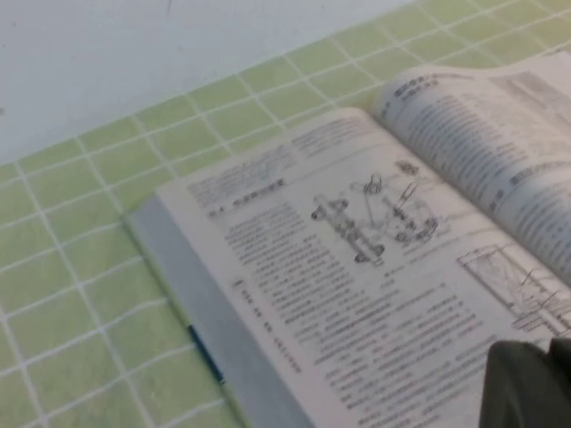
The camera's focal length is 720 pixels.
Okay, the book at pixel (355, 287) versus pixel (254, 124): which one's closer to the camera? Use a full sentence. From the camera's viewpoint, the closer of the book at pixel (355, 287) and pixel (254, 124) is the book at pixel (355, 287).
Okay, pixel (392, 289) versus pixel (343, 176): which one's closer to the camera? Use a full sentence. From the camera's viewpoint, the closer of pixel (392, 289) and pixel (343, 176) is pixel (392, 289).
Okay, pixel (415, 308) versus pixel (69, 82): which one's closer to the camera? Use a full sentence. From the camera's viewpoint, the closer of pixel (415, 308) and pixel (69, 82) is pixel (415, 308).
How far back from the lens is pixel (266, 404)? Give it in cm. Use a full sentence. The scene depth at pixel (266, 404) is 37.4 cm.
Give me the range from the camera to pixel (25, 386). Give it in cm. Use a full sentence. Looking through the camera, pixel (25, 386) is about 39.1 cm away.
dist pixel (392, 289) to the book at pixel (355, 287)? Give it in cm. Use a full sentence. A straight line from pixel (392, 289) to the book at pixel (355, 287) would be 2.1 cm long.
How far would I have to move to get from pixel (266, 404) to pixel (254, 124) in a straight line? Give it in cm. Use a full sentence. distance from pixel (266, 404) to pixel (254, 124) is roughly 25.3 cm
